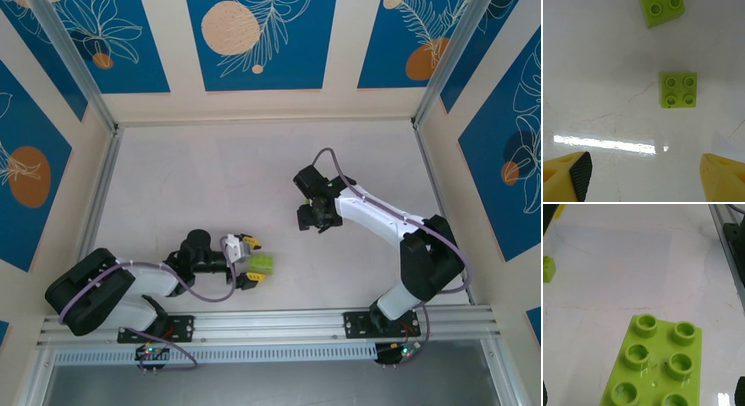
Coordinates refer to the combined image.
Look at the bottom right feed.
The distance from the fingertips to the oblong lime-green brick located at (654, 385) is 1.8 centimeters.
